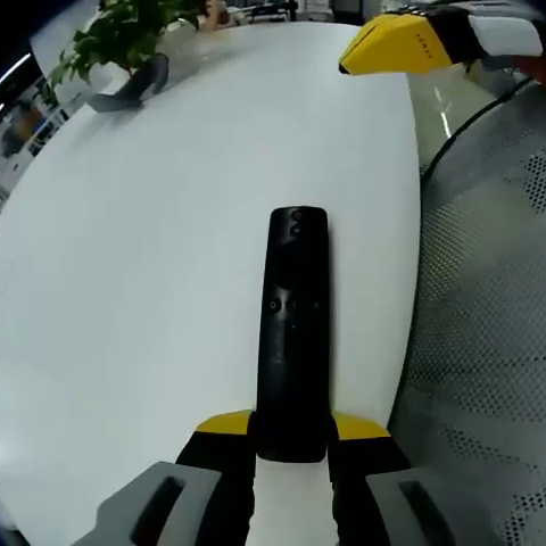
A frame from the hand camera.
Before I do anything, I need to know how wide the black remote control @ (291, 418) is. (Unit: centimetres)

3.3 cm.

